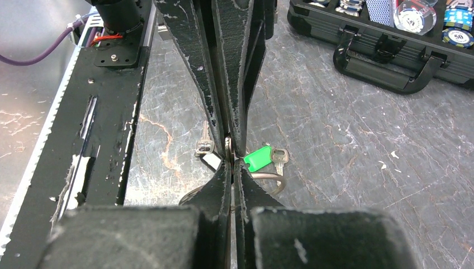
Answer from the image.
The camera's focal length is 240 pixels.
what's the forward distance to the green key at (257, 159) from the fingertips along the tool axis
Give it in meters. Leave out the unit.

0.091

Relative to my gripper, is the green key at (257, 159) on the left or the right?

right

